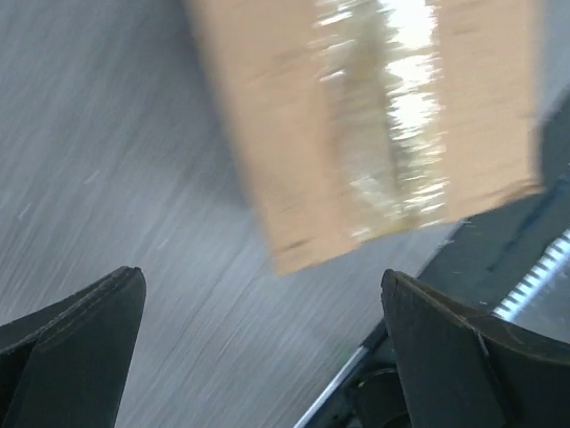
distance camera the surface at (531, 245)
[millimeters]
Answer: 400
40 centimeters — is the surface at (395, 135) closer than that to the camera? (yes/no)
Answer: yes
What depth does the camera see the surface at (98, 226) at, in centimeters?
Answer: 31.0
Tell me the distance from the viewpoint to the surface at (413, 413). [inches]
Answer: 4.7
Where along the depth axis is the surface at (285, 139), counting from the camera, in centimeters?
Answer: 20.9
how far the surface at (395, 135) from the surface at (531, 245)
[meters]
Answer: 0.264
